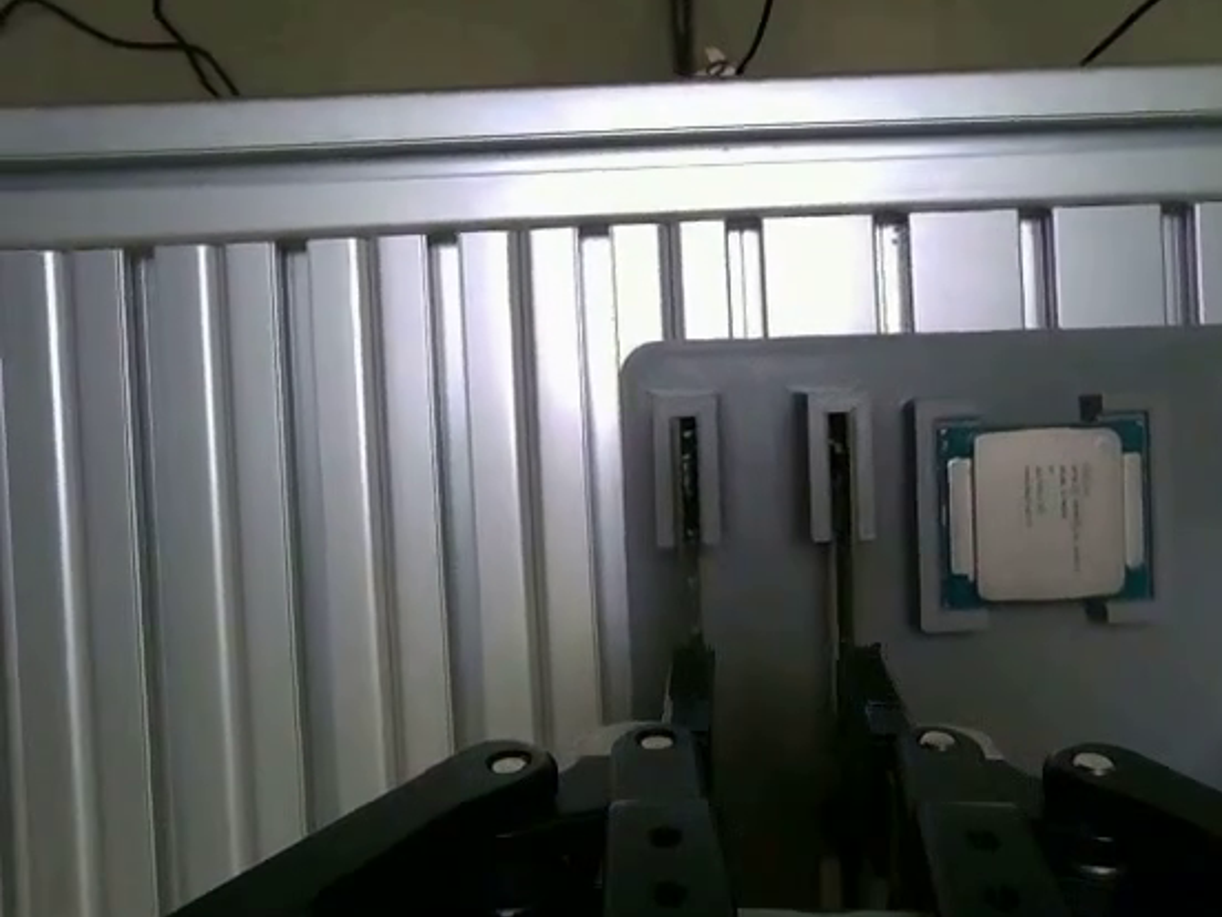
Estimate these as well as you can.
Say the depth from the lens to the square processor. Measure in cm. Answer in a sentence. The square processor appears at a camera distance of 21.4cm.
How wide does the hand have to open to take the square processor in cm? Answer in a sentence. For the square processor, the width is 5.1cm.
